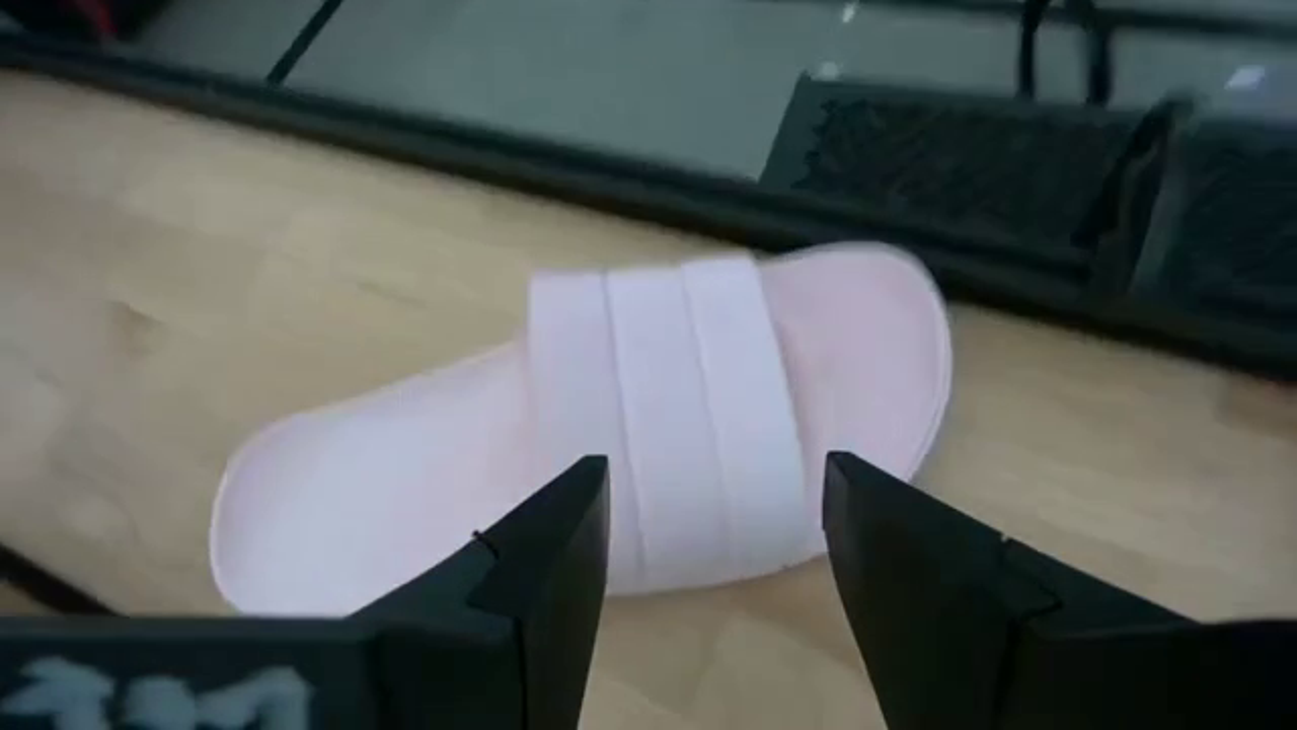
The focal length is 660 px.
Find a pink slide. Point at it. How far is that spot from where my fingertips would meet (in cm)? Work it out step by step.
Where the fingertips would meet: at (713, 480), depth: about 10.9 cm
Pink slide: at (714, 368), depth: about 17.8 cm
Forward = object depth - fingertip depth = 17.8 - 10.9 = 6.9 cm
Right of the fingertips: about 0.7 cm
Down from the fingertips: about -1.9 cm
Distance = sqrt(forward^2 + right^2 + down^2) = sqrt(6.9^2 + 0.7^2 + (-1.9)^2) = 7.2 cm
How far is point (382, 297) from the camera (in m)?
0.287
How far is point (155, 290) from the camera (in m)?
0.321
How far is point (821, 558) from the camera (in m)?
0.209
